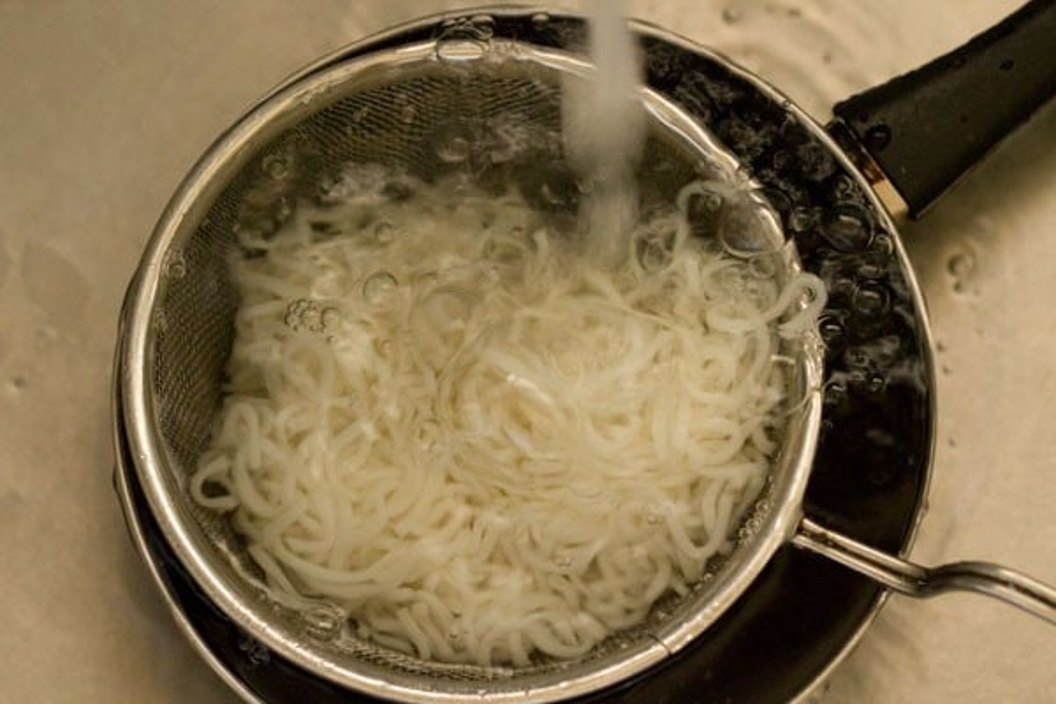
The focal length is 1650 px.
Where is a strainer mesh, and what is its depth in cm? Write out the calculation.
Pixel: (294, 178)
Edges: (263, 611), (426, 62)
Span in the image = √((426 − 263)² + (611 − 62)²) = 573 px
Actual span ≈ 15.5 cm
Distance = focal length × actual span ÷ span in the image = 1650 × 15.5 ÷ 573 = 44.6 cm
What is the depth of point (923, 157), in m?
0.46
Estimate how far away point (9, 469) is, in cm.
47.5
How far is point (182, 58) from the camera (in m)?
0.52
